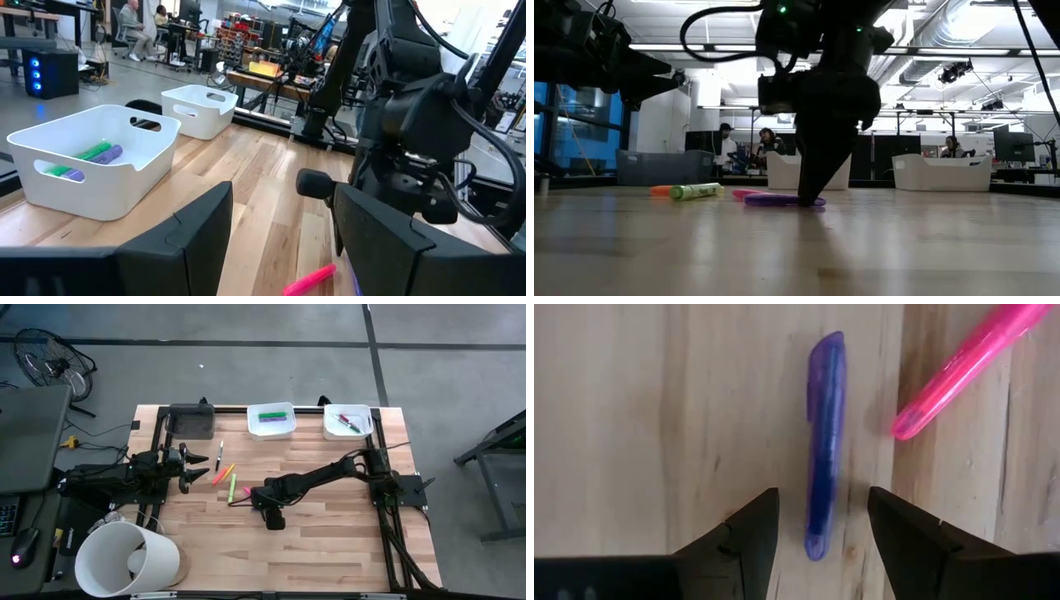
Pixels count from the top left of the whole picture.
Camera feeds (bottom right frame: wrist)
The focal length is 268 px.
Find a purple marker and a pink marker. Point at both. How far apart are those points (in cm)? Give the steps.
Purple marker: pixel (827, 445), depth ≈ 10.5 cm
Pink marker: pixel (961, 371), depth ≈ 10.1 cm
Offset in the image plane ≈ 5.8 cm
Depth offset = 10.5 − 10.1 = 0.4 cm
Total distance = √(offset in the image plane² + depth offset²) = √(5.8² + 0.4²) = 5.8 cm
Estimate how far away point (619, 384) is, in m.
0.114
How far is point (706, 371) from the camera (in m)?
0.112
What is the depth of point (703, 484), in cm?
11.5
